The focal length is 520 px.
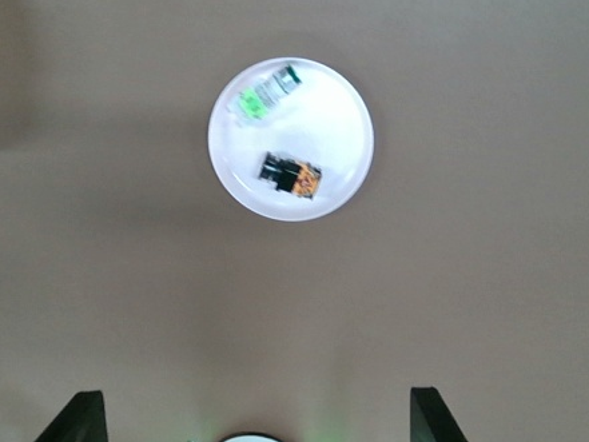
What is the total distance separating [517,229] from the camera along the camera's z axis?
0.611 m

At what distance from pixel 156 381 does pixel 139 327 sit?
0.085 m

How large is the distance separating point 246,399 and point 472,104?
0.483m

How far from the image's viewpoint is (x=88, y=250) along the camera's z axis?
2.166 ft

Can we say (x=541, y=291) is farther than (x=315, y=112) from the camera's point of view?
Yes

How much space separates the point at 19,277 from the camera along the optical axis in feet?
2.235

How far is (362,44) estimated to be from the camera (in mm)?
556

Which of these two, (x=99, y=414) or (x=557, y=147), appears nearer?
(x=99, y=414)

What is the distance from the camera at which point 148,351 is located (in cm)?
70.5

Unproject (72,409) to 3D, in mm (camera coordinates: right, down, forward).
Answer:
(-58, 50, 136)

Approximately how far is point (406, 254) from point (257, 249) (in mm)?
183

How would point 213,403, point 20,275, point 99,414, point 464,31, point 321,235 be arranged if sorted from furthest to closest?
point 213,403 > point 20,275 > point 321,235 > point 464,31 > point 99,414

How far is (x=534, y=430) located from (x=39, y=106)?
2.495 feet

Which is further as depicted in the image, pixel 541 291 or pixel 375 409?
pixel 375 409

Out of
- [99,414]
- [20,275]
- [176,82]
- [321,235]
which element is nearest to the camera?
[99,414]

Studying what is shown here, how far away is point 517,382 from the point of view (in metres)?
0.679

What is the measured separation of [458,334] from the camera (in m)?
0.662

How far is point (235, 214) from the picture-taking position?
63.1cm

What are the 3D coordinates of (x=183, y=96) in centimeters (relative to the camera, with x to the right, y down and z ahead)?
(-12.7, -14.2, 58.8)

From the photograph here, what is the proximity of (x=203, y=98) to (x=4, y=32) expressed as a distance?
23.9 centimetres

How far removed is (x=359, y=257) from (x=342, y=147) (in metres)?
0.139

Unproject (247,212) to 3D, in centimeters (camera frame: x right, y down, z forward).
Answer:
(-5.7, -1.0, 62.9)

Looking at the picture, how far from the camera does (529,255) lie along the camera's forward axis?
24.43 inches
